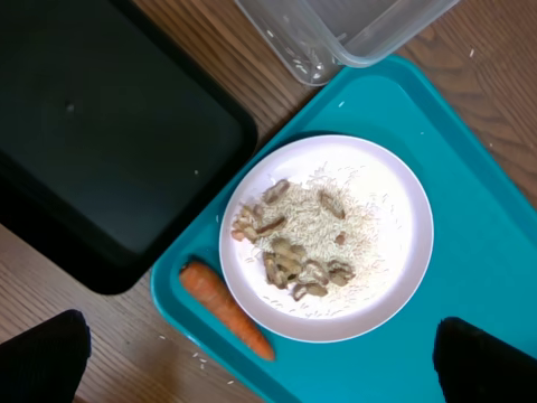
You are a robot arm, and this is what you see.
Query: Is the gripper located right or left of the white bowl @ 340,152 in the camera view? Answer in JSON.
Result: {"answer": "left"}
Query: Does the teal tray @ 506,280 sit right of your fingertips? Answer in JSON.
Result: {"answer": true}
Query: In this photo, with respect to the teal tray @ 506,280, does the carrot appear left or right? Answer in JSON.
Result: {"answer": "left"}
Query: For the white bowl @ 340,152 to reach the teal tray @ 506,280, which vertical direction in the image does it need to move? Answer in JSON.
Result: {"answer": "down"}
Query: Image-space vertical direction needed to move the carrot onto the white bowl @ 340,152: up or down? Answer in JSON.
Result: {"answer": "up"}
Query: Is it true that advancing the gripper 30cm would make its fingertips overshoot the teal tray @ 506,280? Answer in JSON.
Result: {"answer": true}
